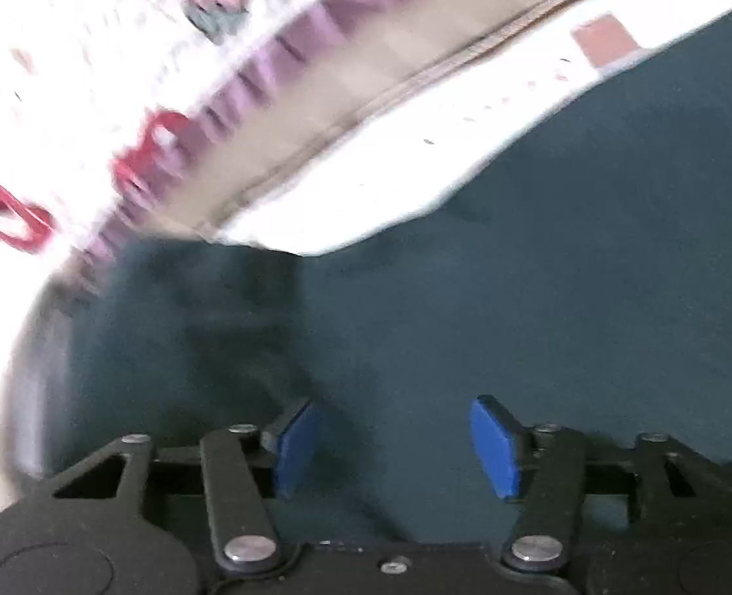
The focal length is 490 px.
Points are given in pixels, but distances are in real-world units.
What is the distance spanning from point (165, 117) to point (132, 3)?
138 mm

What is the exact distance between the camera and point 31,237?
64.1 cm

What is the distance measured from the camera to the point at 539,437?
0.093 m

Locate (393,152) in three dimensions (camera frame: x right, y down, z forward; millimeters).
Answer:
(20, -110, 357)

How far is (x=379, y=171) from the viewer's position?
36.0 centimetres

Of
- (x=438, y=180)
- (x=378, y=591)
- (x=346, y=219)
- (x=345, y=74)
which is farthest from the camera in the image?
(x=345, y=74)

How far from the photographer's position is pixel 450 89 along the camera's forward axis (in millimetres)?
342

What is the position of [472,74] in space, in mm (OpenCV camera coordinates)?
(79, -168, 331)

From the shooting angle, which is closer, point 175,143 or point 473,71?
point 473,71

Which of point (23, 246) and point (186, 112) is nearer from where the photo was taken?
point (186, 112)

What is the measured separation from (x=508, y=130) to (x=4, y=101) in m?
0.564

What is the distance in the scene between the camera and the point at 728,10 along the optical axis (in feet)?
0.621

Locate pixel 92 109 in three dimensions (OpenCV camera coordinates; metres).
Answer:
(-0.308, -0.207, 0.450)

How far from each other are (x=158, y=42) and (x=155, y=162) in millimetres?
152

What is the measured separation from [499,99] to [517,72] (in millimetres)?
26

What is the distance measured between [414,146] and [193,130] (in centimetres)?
28.1

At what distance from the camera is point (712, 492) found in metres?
0.060

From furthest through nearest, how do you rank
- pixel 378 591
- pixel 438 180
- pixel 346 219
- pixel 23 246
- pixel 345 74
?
pixel 23 246, pixel 345 74, pixel 346 219, pixel 438 180, pixel 378 591

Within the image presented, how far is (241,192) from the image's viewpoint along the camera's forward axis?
53.5 cm

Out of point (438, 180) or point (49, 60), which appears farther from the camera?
point (49, 60)

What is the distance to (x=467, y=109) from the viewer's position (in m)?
0.315

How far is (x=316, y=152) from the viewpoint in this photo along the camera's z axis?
45.6 centimetres

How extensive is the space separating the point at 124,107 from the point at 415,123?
0.326 meters
